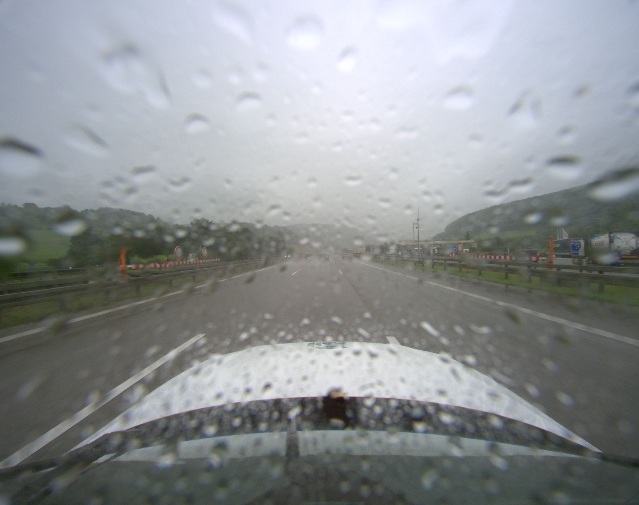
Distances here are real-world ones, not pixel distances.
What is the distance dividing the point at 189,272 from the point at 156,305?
10.5 feet

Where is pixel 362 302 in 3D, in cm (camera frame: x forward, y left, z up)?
(714, -115, -152)

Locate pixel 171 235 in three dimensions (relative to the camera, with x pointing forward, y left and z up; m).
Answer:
(13.94, 8.88, 0.90)

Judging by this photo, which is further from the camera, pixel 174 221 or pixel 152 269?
pixel 174 221

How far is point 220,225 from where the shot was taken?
7119 centimetres

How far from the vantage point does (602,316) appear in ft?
17.6

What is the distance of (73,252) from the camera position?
2444 inches

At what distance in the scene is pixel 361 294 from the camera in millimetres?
8557

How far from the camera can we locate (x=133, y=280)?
11.1 m

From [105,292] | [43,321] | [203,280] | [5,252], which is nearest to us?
[43,321]

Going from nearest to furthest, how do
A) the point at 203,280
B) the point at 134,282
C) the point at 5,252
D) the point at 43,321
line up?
1. the point at 43,321
2. the point at 134,282
3. the point at 203,280
4. the point at 5,252

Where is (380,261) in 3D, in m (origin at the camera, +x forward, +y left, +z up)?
(36.14, -8.46, -1.55)

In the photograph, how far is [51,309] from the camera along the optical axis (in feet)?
21.5

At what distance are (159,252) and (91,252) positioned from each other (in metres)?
71.5

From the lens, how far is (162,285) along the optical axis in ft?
39.8

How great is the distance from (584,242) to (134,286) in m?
52.1

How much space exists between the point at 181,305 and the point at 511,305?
15702 mm

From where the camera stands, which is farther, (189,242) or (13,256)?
(13,256)

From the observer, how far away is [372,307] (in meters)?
6.47

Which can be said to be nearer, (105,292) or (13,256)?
(105,292)

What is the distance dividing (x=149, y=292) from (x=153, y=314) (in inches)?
104

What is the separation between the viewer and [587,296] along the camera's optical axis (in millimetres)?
7473

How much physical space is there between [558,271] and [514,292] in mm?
2759
